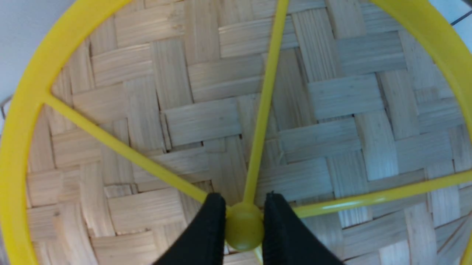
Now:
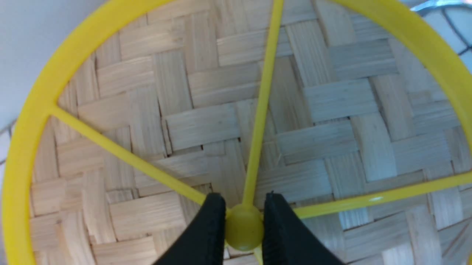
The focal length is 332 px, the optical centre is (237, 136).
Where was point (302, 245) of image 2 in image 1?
on the gripper
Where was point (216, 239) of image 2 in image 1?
on the gripper
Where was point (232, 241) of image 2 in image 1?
on the gripper
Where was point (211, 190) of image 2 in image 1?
moved
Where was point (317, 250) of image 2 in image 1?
on the gripper
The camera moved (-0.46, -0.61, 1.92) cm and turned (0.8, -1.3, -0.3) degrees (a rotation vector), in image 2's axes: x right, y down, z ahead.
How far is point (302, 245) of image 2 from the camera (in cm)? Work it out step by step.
Same point in image 1: it moves with the camera, so can't triangulate
Estimated depth ≈ 8.2 cm
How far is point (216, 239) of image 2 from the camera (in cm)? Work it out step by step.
Same point in image 1: it moves with the camera, so can't triangulate
Estimated depth ≈ 8.7 cm
